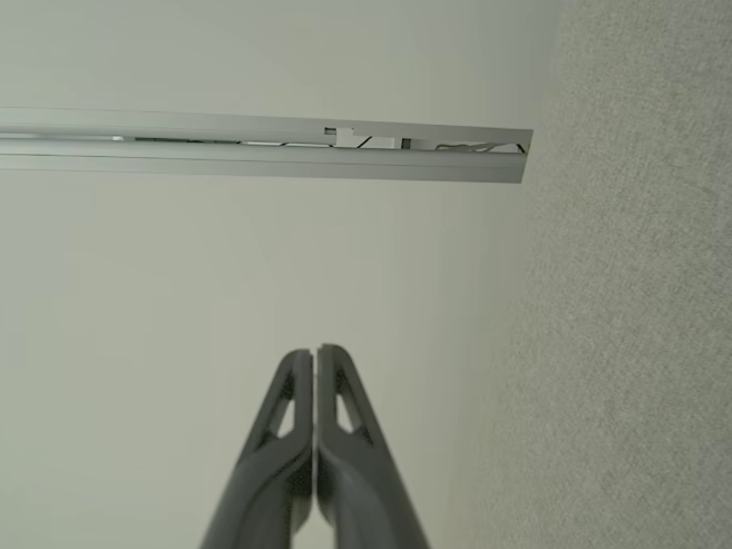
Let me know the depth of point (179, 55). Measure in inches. 24.7 inches.
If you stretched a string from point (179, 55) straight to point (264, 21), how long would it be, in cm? 10.4 centimeters.
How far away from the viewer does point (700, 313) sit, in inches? 8.0 inches.
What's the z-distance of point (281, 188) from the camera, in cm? 69.2 centimeters.
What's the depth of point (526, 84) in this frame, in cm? 67.5 centimeters.
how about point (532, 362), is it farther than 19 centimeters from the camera Yes.
